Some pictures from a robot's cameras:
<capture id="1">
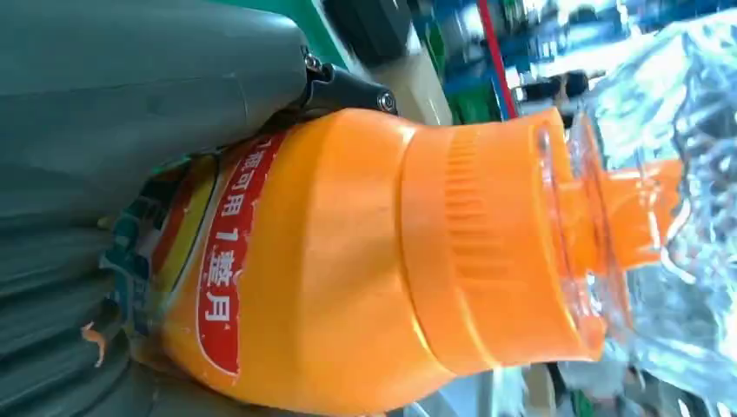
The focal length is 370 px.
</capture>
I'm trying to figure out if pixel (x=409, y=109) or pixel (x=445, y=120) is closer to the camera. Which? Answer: pixel (x=409, y=109)
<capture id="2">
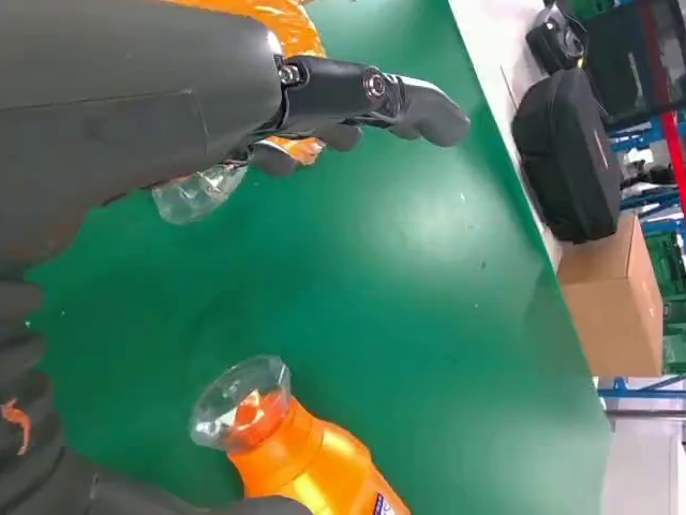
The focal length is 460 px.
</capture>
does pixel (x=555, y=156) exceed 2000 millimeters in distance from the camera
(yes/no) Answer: No.
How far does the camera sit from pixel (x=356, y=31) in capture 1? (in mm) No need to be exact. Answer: 755
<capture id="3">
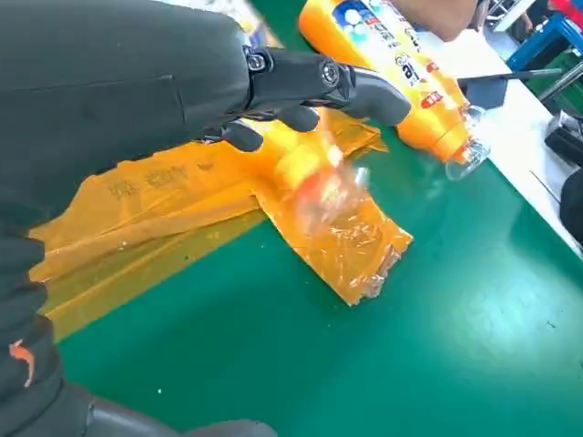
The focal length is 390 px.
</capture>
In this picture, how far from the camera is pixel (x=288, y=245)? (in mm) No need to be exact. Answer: 323
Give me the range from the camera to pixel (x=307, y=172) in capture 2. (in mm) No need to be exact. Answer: 376
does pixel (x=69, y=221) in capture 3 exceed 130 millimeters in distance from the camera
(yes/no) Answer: Yes.
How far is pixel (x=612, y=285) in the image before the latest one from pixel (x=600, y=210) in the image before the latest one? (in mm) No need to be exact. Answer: 125
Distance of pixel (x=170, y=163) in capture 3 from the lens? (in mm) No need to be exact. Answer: 305
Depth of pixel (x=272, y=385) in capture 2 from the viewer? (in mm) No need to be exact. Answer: 256
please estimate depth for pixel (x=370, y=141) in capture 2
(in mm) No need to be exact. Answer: 444
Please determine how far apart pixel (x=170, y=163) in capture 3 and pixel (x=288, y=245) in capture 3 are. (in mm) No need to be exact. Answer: 111
